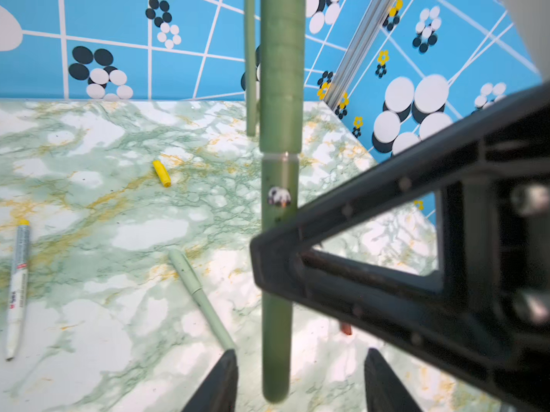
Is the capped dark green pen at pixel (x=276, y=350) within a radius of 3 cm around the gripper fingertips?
yes
